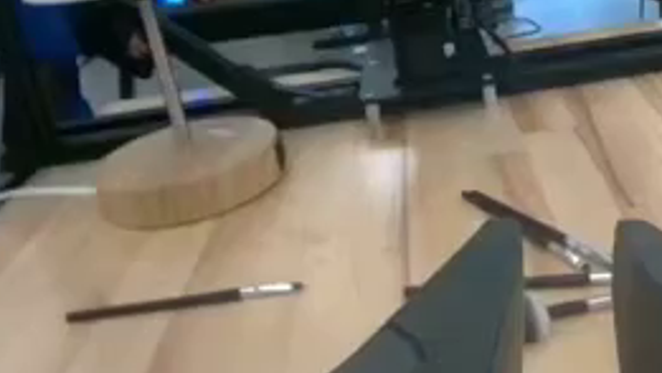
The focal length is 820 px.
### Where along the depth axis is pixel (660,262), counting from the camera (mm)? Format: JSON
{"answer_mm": 87}

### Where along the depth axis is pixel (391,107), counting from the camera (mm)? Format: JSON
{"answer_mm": 747}

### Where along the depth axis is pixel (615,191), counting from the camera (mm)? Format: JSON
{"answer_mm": 523}

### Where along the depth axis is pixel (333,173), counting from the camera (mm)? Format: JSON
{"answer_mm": 646}

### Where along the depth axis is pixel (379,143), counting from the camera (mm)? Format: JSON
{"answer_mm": 690}

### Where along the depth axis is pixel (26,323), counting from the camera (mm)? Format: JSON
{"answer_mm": 534}

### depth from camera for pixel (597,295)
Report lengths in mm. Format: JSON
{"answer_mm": 424}

